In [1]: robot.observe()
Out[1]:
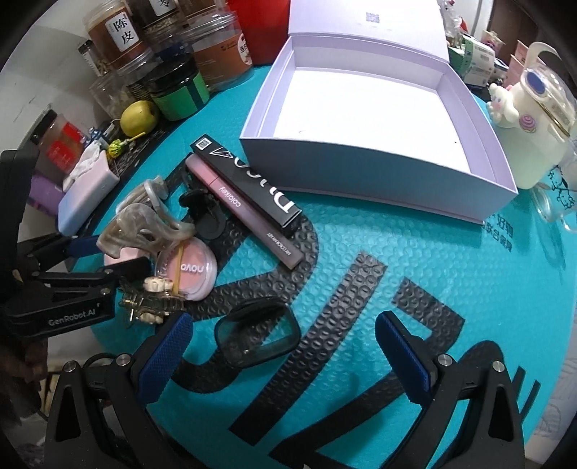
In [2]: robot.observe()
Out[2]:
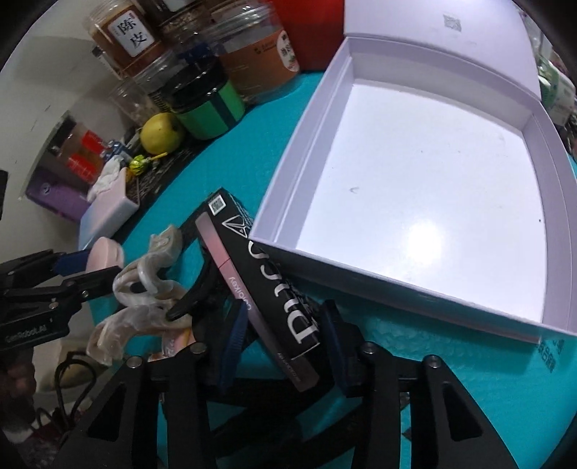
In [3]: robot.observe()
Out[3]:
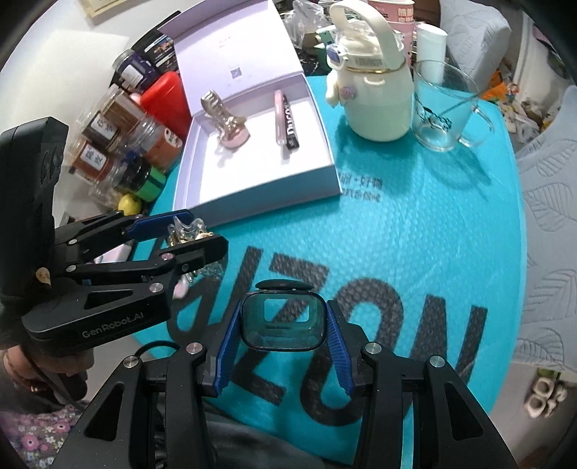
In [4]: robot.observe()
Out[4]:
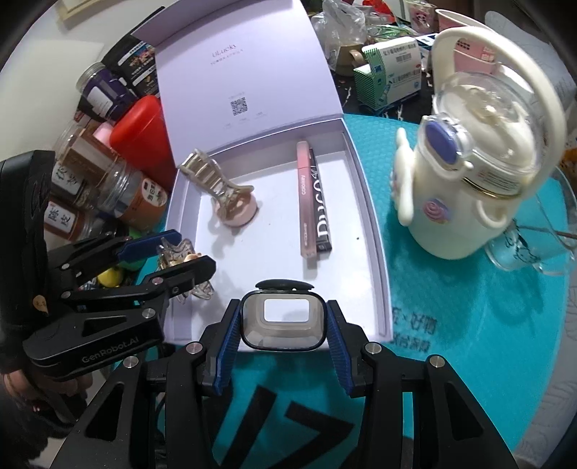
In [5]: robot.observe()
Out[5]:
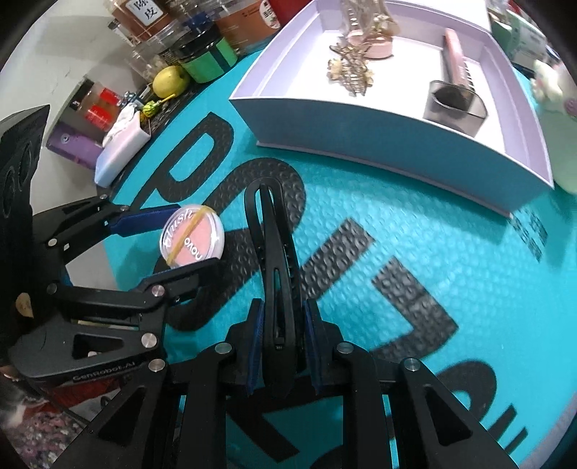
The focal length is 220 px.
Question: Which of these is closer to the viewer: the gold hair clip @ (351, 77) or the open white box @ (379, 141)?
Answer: the open white box

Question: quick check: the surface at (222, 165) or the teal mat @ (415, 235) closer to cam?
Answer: the teal mat @ (415, 235)

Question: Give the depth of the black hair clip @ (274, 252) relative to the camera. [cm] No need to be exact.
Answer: about 12 centimeters

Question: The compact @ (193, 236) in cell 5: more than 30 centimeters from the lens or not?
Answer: no

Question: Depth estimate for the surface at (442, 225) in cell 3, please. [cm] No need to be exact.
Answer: about 21 centimeters

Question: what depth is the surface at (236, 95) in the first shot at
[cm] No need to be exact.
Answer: about 24 centimeters

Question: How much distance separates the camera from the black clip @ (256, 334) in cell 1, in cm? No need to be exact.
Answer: about 15 centimeters

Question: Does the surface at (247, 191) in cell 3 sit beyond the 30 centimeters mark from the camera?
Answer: no

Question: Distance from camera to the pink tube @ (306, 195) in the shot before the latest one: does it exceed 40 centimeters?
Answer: no

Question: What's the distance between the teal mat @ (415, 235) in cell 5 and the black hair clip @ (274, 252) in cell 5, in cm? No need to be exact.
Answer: about 9 centimeters

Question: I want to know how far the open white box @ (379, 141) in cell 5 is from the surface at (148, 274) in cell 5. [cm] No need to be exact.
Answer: about 23 centimeters

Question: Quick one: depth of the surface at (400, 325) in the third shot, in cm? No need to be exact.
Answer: about 20 centimeters

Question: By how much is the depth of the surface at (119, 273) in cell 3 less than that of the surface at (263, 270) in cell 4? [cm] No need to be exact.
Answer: 15 centimeters

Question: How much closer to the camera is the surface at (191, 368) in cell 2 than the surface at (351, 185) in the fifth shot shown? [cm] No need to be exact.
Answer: 8 centimeters

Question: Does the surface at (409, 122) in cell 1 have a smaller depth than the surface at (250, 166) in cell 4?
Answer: yes

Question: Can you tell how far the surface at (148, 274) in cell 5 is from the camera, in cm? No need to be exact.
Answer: about 19 centimeters

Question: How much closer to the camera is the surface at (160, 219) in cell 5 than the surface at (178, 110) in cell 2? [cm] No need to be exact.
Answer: 3 centimeters

